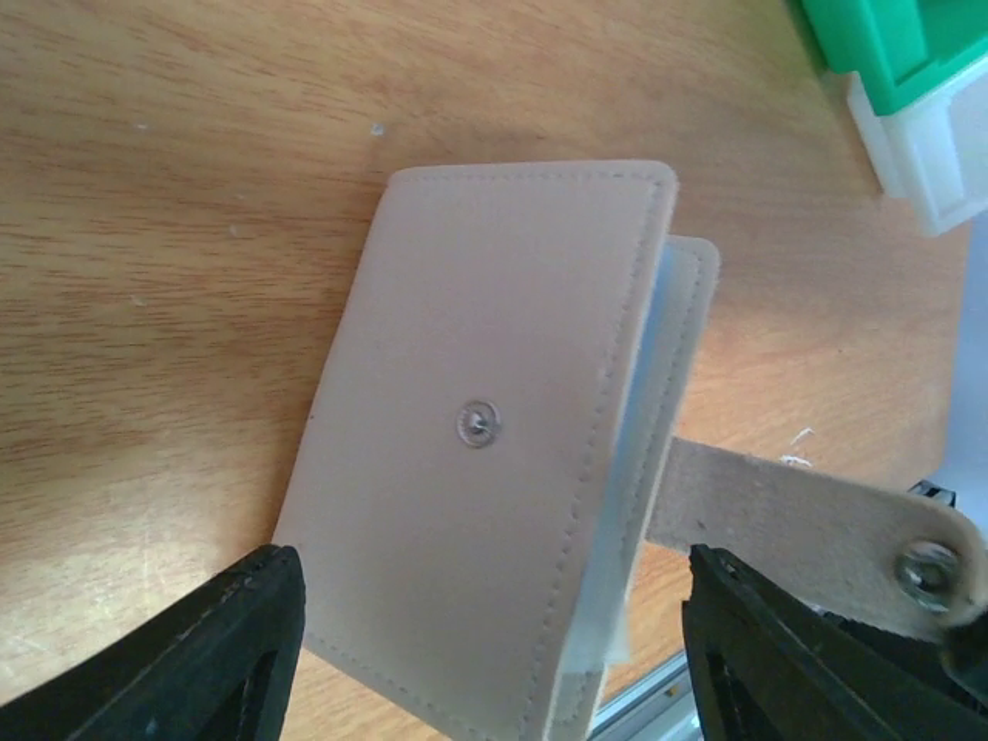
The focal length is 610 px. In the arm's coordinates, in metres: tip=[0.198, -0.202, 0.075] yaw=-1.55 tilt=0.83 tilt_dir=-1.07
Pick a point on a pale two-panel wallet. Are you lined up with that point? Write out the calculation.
Pale two-panel wallet: pixel (482, 477)
Where the gripper would land if lowered vertically: (380, 524)
Gap right in the image ≈ 0.010 m
Gap up in the image ≈ 0.011 m
Image right, in the arm's axes = (cos(yaw), sin(yaw)) = (cos(-1.55), sin(-1.55)) = (0.021, -1.000)
Image up, in the arm's axes = (-sin(yaw), cos(yaw)) = (1.000, 0.021)
Move = gap right × image right + gap up × image up = 0.010 × (0.021, -1.000) + 0.011 × (1.000, 0.021) = (0.011, -0.010) m
Target = tip + move = (0.198, -0.202) + (0.011, -0.010) = (0.209, -0.212) m
Distance to move = √(0.011² + (-0.010)²) = 0.015 m
Lined up (within 0.02 m)? 0.015 < 0.02, so yes
